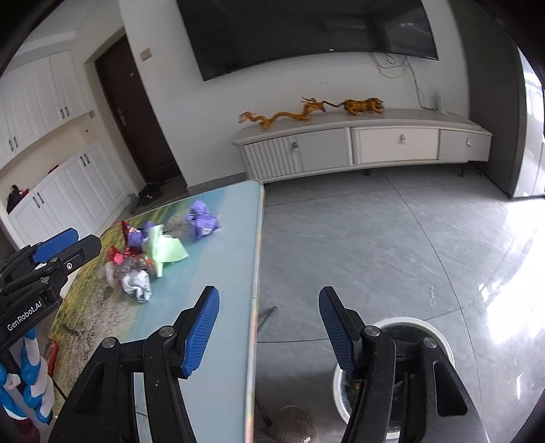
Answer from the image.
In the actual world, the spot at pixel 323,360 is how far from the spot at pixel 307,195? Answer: Straight line: 91.3cm.
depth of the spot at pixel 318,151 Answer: Around 104.6cm.
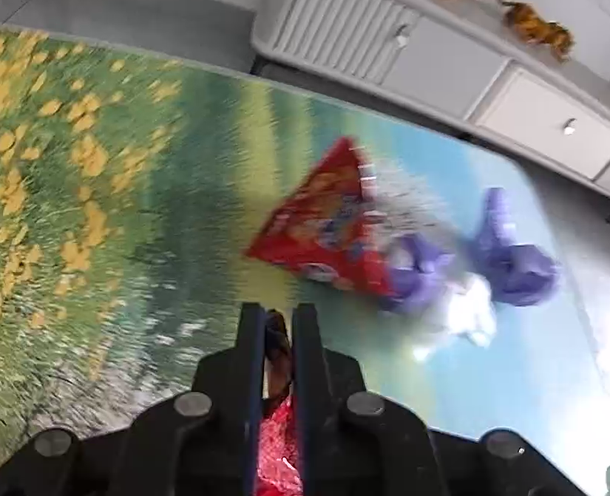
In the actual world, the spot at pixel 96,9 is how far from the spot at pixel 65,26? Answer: Straight line: 13.7cm.
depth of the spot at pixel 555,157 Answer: Around 130.8cm.
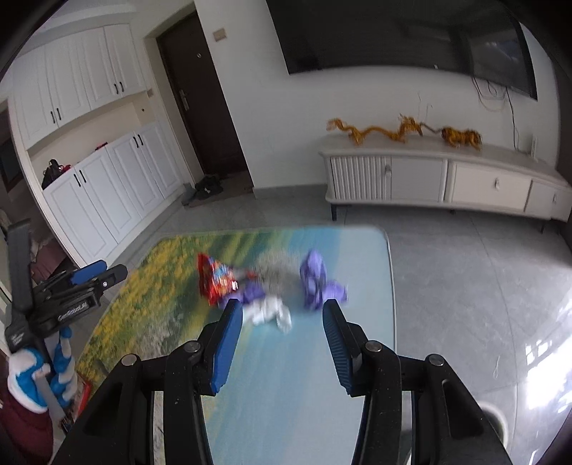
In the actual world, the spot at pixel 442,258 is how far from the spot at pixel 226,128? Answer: Straight line: 212.0cm.
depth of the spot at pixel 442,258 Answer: Around 80.5cm.
